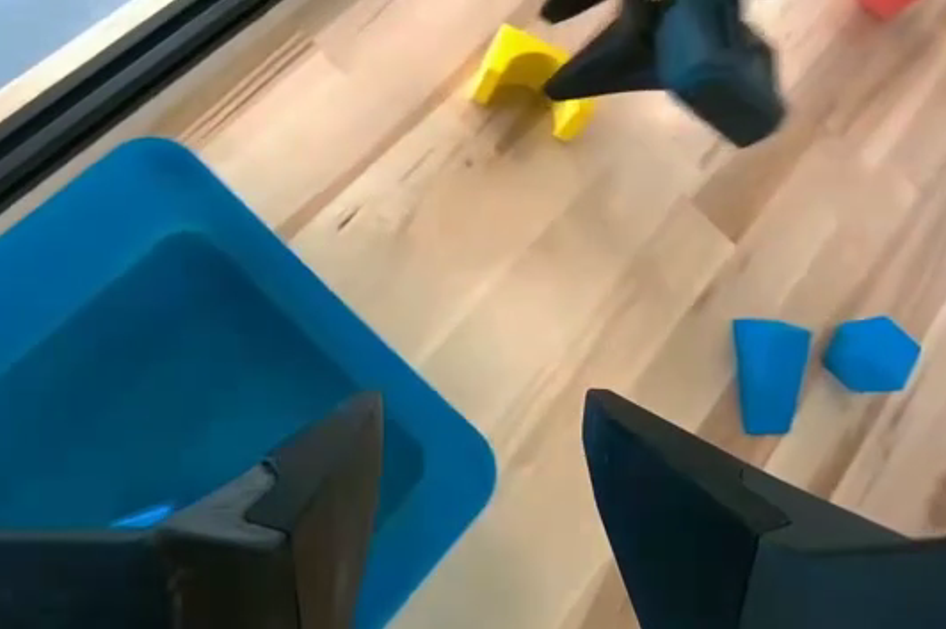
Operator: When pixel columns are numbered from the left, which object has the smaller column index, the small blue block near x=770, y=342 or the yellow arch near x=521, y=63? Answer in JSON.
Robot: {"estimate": "the yellow arch"}
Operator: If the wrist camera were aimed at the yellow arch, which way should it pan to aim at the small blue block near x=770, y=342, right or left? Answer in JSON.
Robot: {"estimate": "right"}
